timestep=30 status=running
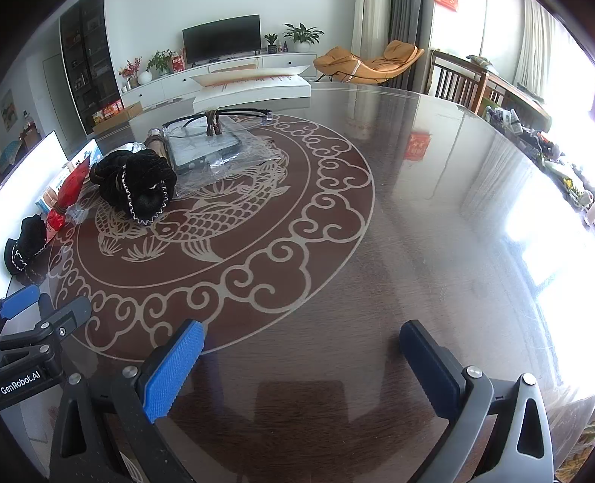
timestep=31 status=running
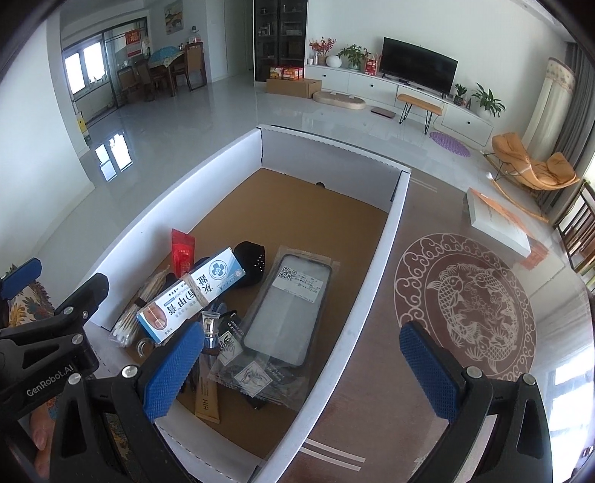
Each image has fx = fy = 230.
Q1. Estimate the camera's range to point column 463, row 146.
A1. about 191 cm

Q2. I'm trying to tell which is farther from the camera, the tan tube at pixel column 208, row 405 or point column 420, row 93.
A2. point column 420, row 93

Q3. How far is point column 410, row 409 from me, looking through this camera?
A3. about 21 cm

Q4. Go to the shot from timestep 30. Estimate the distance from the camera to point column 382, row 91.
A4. about 41 cm

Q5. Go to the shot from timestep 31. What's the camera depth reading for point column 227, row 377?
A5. about 22 cm

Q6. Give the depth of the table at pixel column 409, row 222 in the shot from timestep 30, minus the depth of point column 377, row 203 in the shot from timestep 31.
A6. -26 cm

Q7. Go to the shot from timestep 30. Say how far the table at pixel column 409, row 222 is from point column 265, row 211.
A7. about 11 cm

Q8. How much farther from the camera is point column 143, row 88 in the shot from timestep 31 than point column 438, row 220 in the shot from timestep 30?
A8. 272 cm

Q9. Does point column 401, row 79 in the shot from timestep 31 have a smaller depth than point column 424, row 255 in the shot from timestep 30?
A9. no

